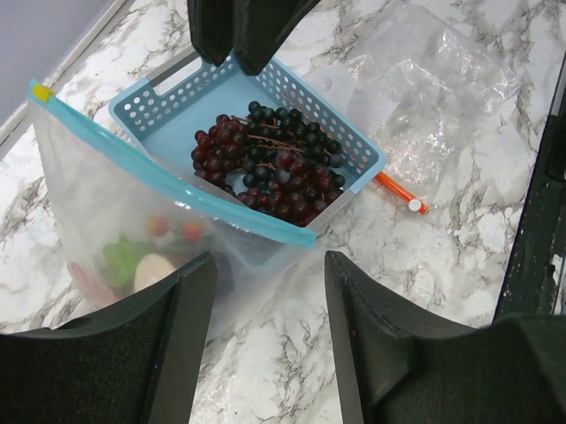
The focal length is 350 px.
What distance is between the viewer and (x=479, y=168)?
49.8 centimetres

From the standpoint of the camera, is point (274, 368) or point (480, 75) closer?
point (274, 368)

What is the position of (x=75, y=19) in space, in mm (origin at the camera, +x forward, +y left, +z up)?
(558, 343, 321)

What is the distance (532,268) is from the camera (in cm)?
45.0

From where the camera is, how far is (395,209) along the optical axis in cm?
47.6

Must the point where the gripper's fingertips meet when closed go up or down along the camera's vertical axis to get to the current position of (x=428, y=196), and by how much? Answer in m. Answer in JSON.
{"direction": "up", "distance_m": 0.046}

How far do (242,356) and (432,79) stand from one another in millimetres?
496

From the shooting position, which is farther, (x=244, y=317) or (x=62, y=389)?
(x=244, y=317)

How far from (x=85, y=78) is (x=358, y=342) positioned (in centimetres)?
62.8

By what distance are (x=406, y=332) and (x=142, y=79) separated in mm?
472

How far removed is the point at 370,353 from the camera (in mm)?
69

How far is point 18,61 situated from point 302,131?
43.4cm

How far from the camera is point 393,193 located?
1.588ft

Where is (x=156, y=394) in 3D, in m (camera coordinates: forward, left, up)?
(0.076, 0.029, -0.039)

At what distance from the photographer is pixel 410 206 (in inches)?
18.12

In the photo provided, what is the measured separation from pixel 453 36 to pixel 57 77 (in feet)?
2.127

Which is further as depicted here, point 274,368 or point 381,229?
point 381,229

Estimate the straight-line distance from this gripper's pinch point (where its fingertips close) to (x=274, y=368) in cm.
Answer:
30.7

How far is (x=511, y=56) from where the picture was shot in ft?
1.856

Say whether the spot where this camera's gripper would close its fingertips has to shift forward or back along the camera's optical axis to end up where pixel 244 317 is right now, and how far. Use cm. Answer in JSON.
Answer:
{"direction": "forward", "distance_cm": 28.0}

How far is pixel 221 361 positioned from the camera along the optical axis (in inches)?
16.22

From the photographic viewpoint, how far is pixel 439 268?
1.476ft

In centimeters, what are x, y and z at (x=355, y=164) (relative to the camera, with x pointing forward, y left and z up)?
(46.7, -9.3, 7.0)

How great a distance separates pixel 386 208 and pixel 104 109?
446 millimetres

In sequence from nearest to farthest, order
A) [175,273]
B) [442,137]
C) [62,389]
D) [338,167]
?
[62,389], [175,273], [338,167], [442,137]

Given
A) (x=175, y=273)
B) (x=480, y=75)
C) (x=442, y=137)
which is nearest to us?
(x=175, y=273)

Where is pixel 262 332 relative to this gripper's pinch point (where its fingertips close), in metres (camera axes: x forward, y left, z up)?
(0.274, 0.022, -0.123)
